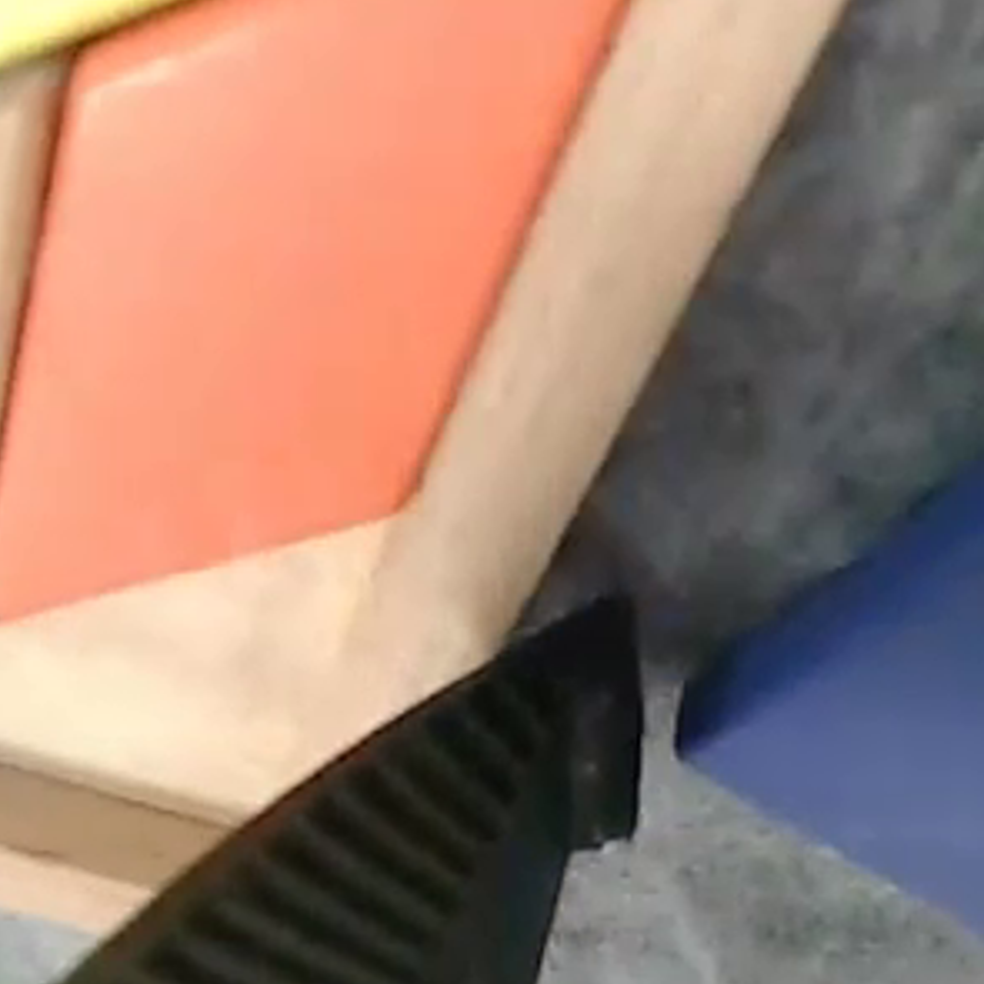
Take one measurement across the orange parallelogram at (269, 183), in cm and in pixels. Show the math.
Real span ~ 2.7 cm
Edges: (64, 94), (501, 284)
Span in the image = sqrt((501 - 64)**2 + (284 - 94)**2) = 477 px
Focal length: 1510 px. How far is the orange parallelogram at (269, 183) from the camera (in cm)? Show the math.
Distance = focal length * real span / span in the image = 1510 * 2.7 / 477 = 8.5 cm
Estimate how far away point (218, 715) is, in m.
0.125
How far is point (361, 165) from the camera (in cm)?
8.8
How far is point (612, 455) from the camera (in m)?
0.103
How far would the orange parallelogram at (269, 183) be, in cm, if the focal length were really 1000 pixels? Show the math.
Distance = focal length * real span / span in the image = 1000 * 2.7 / 477 = 5.7 cm
